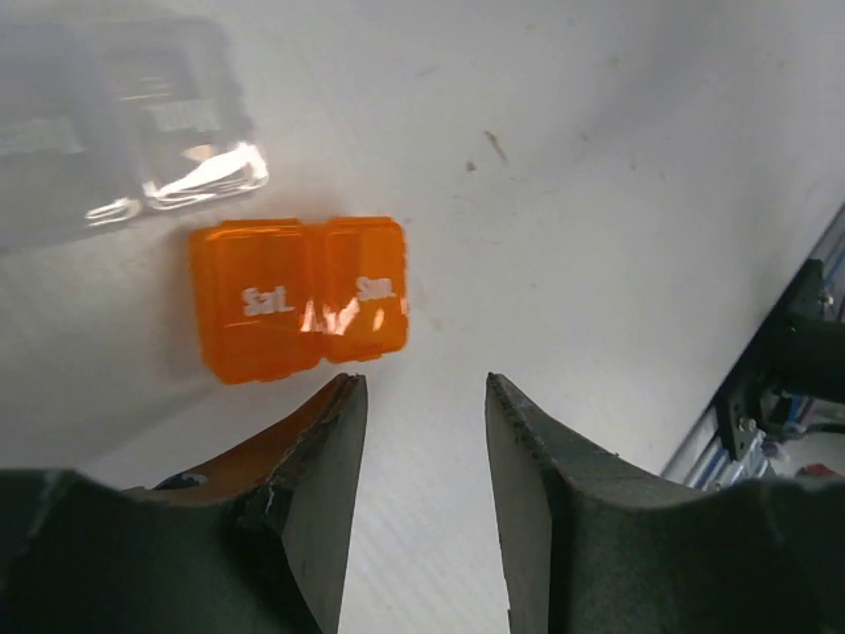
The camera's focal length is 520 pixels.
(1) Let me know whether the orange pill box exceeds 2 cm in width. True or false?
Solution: true
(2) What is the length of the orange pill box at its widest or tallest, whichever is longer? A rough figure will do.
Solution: approximately 6 cm
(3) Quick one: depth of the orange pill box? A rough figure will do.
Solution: approximately 13 cm
